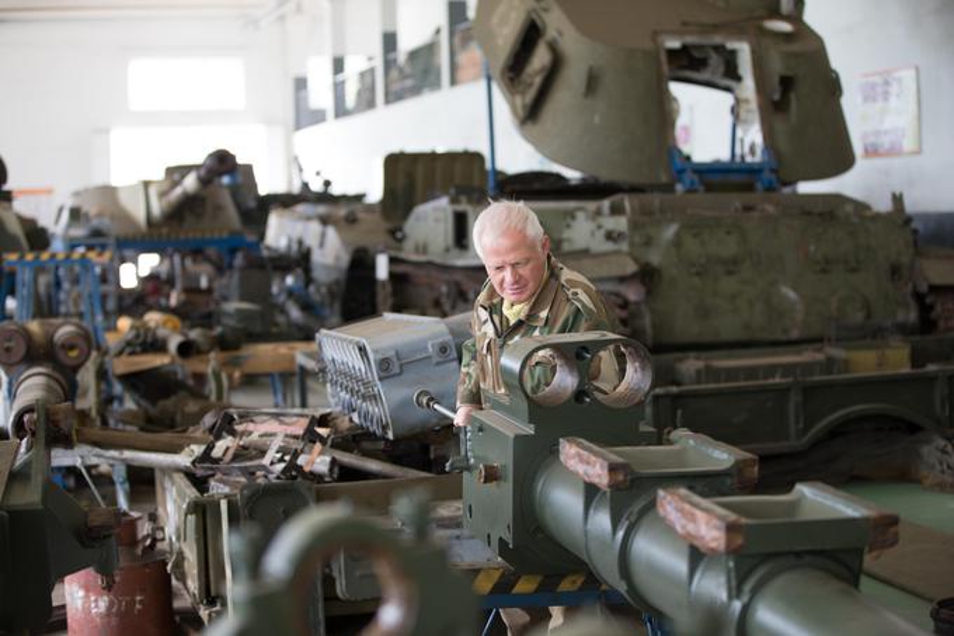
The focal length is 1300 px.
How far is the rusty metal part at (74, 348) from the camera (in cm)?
610.2
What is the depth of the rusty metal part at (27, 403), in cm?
518.4
